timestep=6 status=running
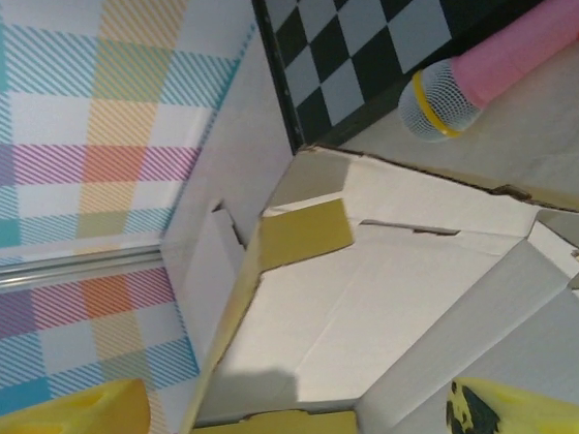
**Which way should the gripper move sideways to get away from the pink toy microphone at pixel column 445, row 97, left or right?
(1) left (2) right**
1

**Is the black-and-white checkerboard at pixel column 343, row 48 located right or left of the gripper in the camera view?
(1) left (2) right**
2

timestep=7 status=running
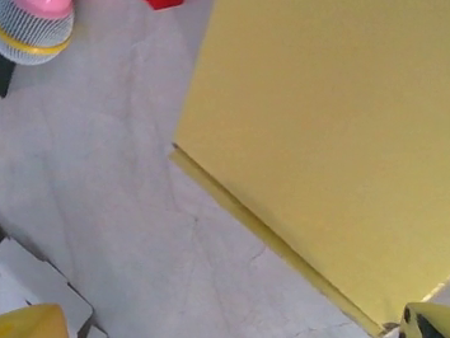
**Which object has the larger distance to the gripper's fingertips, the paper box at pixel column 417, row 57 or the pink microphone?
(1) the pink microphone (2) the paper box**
1

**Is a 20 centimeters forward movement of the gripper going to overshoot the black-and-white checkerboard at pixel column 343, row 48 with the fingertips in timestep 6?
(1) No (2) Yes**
1

